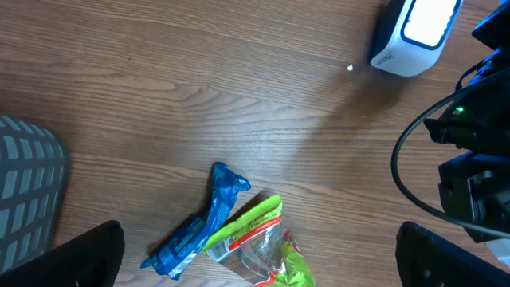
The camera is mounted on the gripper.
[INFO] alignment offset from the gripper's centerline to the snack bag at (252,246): left 0.6cm / down 20.2cm
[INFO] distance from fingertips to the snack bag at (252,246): 27.0cm
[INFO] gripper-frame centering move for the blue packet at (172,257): left 11.2cm / down 21.3cm
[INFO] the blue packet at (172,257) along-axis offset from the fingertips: 16.9cm
